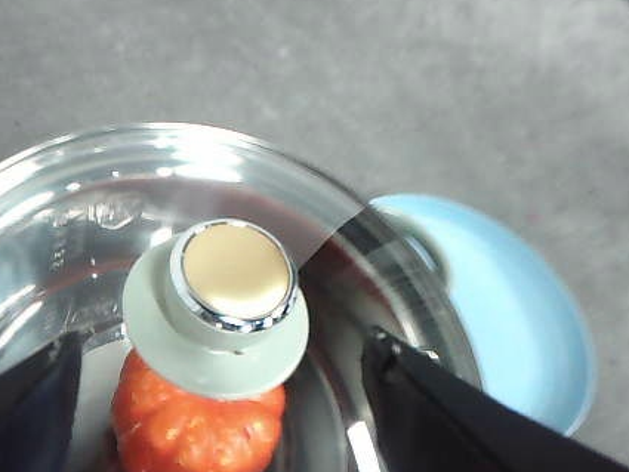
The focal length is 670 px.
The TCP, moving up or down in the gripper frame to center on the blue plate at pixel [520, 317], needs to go 171 millimetres down.
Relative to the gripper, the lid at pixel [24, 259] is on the left.
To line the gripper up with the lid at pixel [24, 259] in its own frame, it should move 92 millimetres left and 56 millimetres down.
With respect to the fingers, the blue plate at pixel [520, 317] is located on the right.
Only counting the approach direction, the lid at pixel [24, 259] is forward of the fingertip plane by 169 millimetres.
